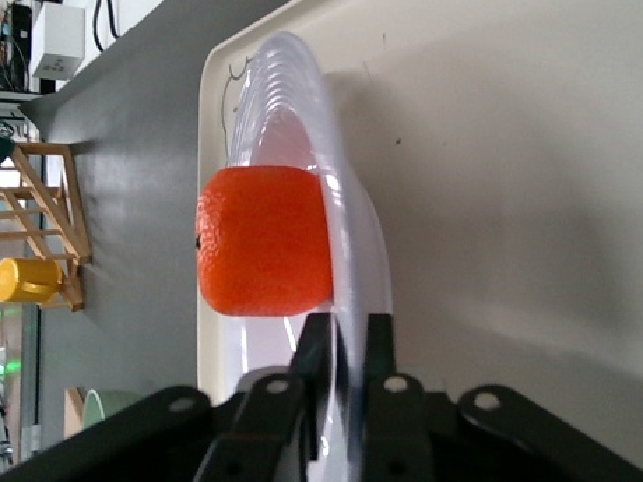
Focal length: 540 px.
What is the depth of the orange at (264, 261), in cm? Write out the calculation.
Real span ≈ 5.8 cm
Edge pixels: (261, 165), (267, 316)
Span in pixels = √((267 - 261)² + (316 - 165)²) = 151 px
Depth = focal length × real span / span in pixels = 540 × 5.8 / 151 = 20.7 cm
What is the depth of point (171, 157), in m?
0.50
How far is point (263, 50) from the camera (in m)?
0.23
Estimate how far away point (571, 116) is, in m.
0.17
